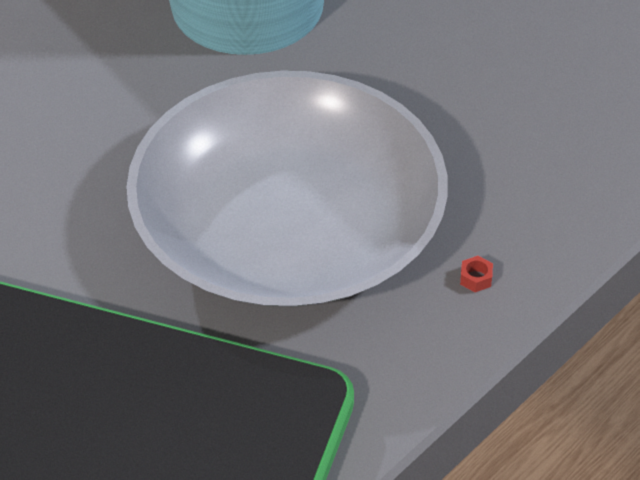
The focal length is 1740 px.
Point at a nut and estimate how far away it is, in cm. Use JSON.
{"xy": [479, 267], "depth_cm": 54.2}
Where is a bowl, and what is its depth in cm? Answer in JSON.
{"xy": [287, 188], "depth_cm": 56.1}
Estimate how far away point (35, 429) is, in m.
0.494
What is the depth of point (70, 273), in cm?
54.3
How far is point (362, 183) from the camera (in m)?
0.563
